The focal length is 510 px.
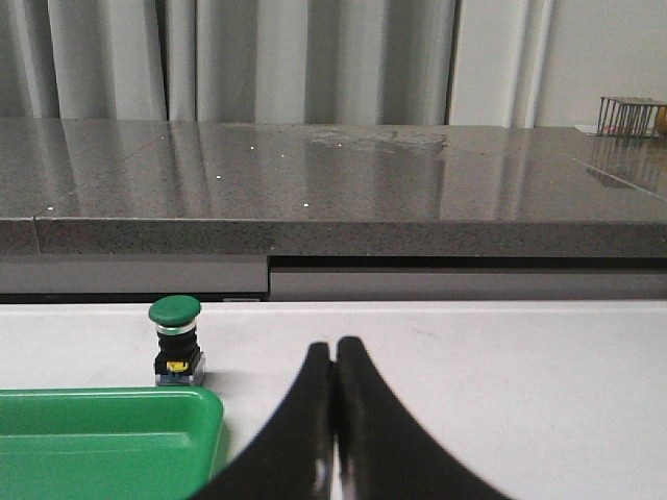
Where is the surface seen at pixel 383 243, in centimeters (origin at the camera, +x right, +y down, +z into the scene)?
(5.5, 0.5, 53.4)

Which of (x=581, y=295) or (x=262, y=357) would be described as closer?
(x=262, y=357)

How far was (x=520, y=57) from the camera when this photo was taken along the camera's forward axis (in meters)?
1.05

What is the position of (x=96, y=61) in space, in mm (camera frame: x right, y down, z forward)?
(-499, -376, 1105)

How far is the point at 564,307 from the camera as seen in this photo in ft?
1.87

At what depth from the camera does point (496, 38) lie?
3.433ft

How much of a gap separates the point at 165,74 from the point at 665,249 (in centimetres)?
98.0

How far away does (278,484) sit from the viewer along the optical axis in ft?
0.21

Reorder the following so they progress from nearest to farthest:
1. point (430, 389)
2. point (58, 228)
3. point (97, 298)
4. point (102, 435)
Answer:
point (102, 435), point (430, 389), point (58, 228), point (97, 298)

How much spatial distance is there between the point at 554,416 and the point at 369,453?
15.49 inches

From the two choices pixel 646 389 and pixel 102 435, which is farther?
pixel 646 389

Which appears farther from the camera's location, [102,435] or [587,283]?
[587,283]

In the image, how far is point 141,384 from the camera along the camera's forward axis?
0.43m

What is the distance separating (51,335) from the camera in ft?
1.62

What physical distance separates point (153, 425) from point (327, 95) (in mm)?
912

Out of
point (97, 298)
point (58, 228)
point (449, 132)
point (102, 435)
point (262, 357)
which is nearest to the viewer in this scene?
point (102, 435)

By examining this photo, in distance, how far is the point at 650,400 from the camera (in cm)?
42.8

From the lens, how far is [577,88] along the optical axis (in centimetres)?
107.3

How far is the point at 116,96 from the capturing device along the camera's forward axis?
1108 mm

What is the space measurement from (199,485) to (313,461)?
27.4cm

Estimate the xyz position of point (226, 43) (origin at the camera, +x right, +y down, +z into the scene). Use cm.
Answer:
(-22.0, -41.4, 109.7)

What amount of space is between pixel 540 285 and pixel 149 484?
440 millimetres

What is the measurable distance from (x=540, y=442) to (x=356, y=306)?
0.23m
